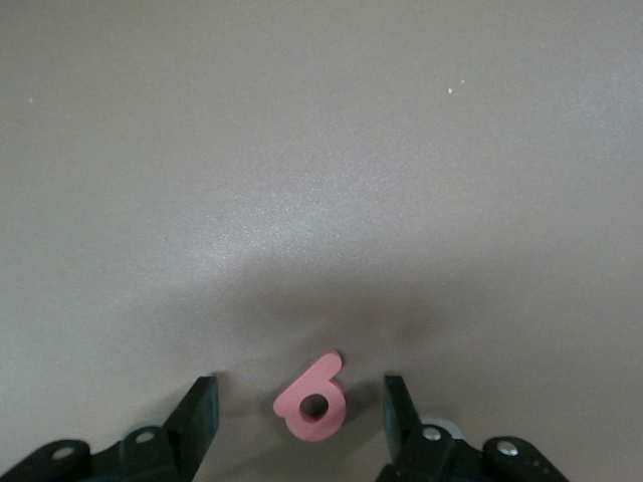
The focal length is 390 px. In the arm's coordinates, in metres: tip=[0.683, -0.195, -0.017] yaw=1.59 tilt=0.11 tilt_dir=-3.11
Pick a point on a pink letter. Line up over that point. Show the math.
Pink letter: pixel (312, 403)
Where the gripper would land: (300, 392)
Gap right in the picture ~ 0.006 m
Gap up in the picture ~ -0.002 m
Picture right, in the arm's axes = (cos(yaw), sin(yaw)) = (cos(1.59), sin(1.59)) = (-0.019, 1.000)
Picture up, in the arm's axes = (-sin(yaw), cos(yaw)) = (-1.000, -0.019)
Move = gap right * picture right + gap up * picture up = 0.006 * (-0.019, 1.000) + (-0.002) * (-1.000, -0.019) = (0.002, 0.006) m
Goal = tip + move = (0.683, -0.195) + (0.002, 0.006) = (0.685, -0.189) m
Length of the move = sqrt(0.002**2 + 0.006**2) = 0.006 m
Already lined up (within 0.02 m)? 0.006 < 0.02, so yes
